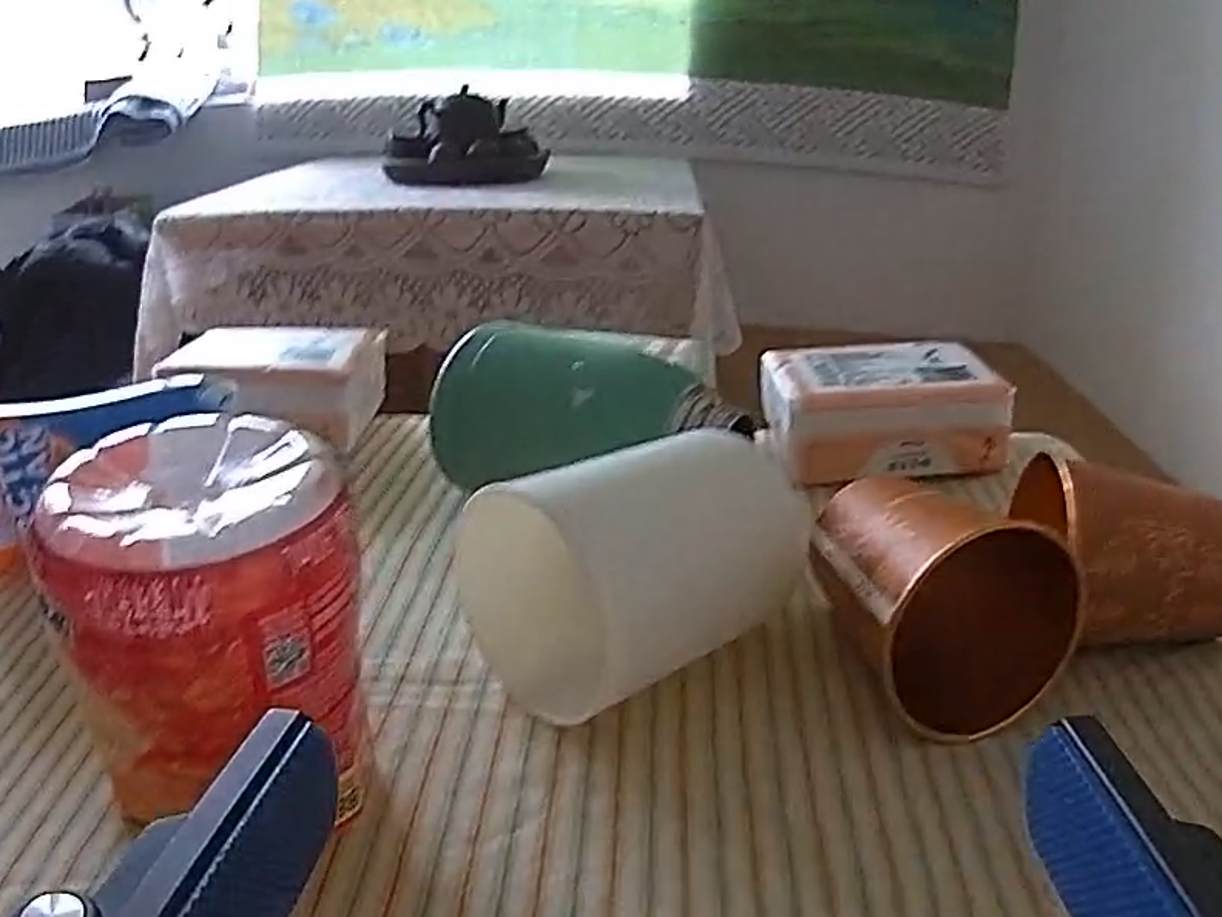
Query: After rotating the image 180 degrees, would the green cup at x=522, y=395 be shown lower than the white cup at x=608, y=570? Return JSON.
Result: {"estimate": "yes"}
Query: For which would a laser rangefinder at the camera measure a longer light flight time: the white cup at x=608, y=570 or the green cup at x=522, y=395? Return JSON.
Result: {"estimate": "the green cup"}
